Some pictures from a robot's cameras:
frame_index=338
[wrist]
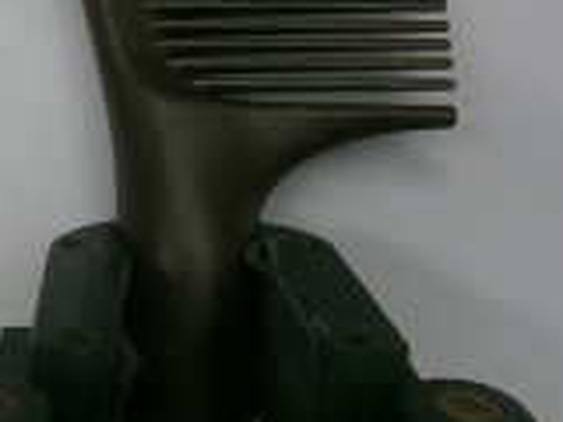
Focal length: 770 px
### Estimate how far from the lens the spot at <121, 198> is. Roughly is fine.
Depth: 0.09 metres.

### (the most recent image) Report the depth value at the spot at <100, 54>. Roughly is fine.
Approximately 0.08 metres.

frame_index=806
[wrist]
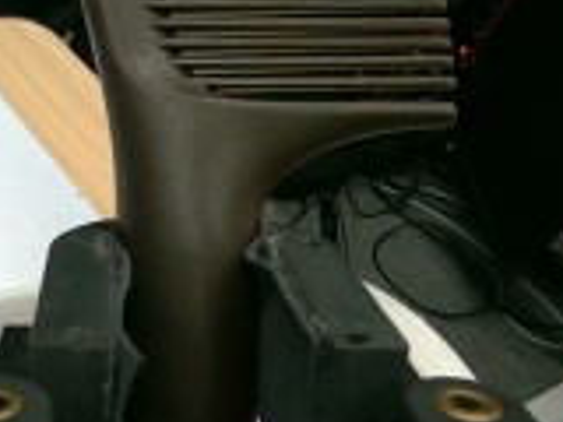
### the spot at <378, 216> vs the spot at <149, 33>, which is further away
The spot at <378, 216> sits farther back.

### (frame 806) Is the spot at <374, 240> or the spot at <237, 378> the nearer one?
The nearer one is the spot at <237, 378>.

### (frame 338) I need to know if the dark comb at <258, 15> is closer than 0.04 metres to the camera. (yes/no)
no

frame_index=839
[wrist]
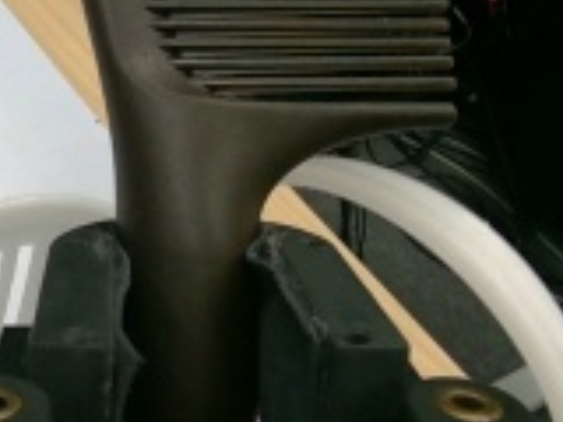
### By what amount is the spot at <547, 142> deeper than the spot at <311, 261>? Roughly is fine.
Something like 1.43 metres.

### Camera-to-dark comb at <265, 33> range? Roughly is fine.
The dark comb at <265, 33> sits about 0.10 metres away.

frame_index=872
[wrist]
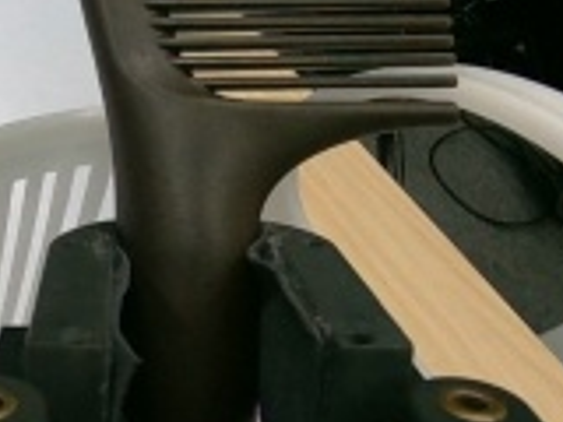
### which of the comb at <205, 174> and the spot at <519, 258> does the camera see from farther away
The spot at <519, 258>, I'd say.

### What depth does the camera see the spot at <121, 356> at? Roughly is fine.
0.07 metres.

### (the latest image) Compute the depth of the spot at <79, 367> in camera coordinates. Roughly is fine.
Maybe 0.07 metres.

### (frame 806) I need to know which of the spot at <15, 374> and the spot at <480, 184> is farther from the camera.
The spot at <480, 184>.

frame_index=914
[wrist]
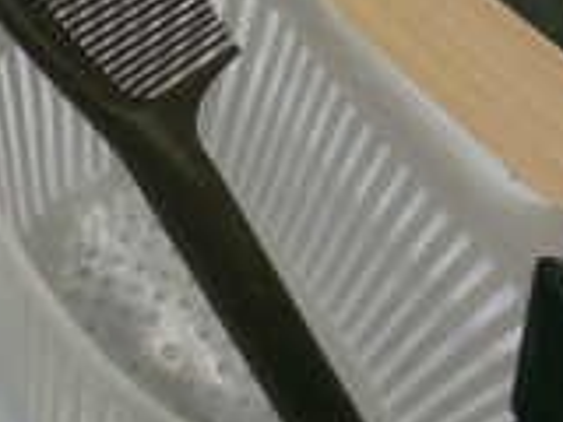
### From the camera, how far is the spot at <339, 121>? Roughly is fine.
0.20 metres.

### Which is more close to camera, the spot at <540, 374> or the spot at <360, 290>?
Pretty sure it's the spot at <540, 374>.

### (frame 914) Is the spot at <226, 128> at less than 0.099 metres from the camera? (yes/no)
no

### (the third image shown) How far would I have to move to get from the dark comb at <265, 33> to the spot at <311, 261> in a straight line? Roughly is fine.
0.03 metres

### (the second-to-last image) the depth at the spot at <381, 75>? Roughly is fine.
Depth: 0.10 metres.

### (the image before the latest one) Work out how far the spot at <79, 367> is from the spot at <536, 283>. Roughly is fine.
I get 1.50 metres.

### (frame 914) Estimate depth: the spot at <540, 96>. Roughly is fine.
It's 0.35 metres away.

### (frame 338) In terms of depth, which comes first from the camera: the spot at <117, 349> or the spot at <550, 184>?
The spot at <117, 349> sits closer.

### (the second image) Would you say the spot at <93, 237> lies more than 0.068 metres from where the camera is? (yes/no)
yes

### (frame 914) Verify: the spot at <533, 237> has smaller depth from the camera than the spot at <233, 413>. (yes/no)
yes

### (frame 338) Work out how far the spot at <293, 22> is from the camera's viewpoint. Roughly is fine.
Approximately 0.09 metres.

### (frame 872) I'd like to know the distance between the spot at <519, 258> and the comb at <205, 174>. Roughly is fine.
Looks like 1.49 metres.

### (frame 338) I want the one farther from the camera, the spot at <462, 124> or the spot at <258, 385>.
The spot at <462, 124> is more distant.

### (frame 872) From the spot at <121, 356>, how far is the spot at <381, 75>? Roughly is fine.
approx 0.05 metres

